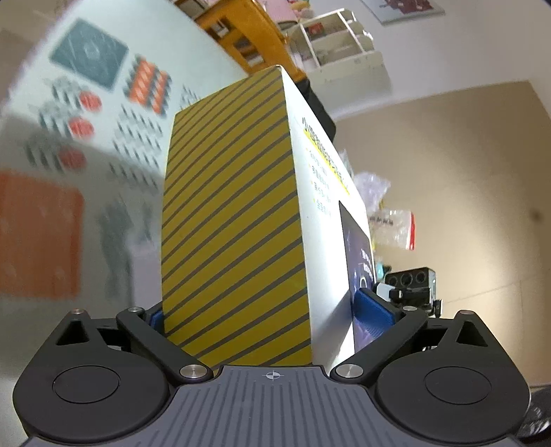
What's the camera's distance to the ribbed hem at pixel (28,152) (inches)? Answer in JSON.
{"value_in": null}
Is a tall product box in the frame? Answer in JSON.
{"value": true}
